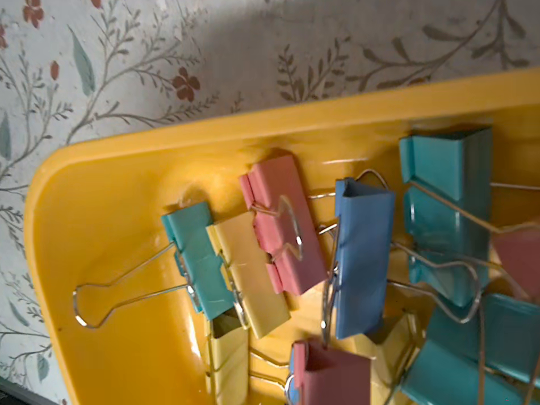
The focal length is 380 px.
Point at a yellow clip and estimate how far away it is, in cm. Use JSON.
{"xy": [245, 259], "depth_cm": 16.4}
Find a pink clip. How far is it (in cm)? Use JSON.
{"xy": [271, 183], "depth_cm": 14.6}
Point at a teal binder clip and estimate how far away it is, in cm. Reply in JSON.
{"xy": [445, 162], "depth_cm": 11.7}
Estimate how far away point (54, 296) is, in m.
0.160
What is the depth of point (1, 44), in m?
0.218
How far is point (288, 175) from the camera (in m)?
0.151
